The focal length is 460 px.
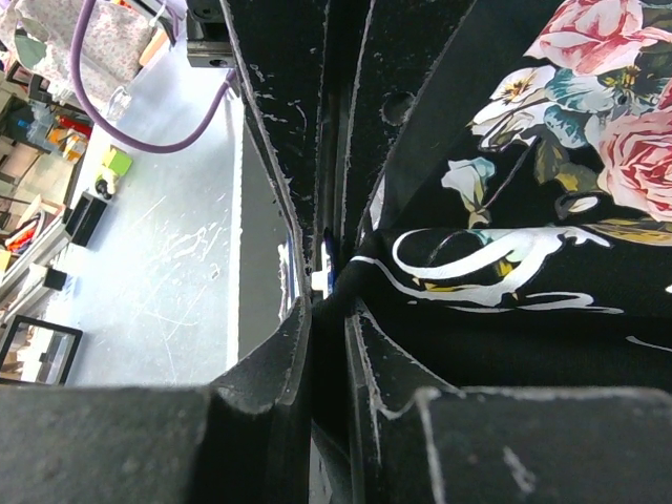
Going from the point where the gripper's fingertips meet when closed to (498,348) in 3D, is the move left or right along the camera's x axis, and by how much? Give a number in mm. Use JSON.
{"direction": "right", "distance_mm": 51}

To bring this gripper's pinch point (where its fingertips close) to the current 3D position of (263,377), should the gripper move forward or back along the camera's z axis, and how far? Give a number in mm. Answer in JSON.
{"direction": "back", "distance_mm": 68}

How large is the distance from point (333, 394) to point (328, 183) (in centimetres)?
5.8

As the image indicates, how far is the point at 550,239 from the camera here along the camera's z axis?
0.12 m

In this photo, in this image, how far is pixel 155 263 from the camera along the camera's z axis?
1.489ft

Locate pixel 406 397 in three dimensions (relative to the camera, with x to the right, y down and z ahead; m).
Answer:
(0.011, 0.023, 0.072)

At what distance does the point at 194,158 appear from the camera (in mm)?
486

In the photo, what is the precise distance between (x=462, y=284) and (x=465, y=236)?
0.01m

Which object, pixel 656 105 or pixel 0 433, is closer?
pixel 0 433

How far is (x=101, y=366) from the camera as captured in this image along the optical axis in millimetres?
452

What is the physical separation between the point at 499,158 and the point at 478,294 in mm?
92

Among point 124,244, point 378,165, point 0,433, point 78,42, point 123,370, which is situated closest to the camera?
point 0,433

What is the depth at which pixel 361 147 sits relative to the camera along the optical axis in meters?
0.12

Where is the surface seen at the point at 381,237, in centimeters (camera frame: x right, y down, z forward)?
(1.4, -0.4, 13.8)

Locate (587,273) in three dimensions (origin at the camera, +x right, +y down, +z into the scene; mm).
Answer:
(63, 5, 114)

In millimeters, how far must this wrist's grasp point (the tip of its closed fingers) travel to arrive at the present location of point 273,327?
155

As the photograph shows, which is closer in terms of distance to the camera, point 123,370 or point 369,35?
point 369,35

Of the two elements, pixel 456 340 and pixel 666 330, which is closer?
pixel 666 330

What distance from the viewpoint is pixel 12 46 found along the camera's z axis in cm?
71.9

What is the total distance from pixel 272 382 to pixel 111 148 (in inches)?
25.71

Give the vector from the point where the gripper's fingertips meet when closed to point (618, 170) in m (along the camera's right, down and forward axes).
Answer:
(0.112, -0.049, 0.027)

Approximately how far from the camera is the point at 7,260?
2821 mm

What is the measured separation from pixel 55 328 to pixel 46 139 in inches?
182.57

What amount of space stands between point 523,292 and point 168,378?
0.31 meters

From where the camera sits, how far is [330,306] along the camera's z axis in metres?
0.13

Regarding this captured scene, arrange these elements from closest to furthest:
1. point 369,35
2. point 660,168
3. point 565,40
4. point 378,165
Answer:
point 369,35 < point 378,165 < point 660,168 < point 565,40

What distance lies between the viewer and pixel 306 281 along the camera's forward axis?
0.14 m
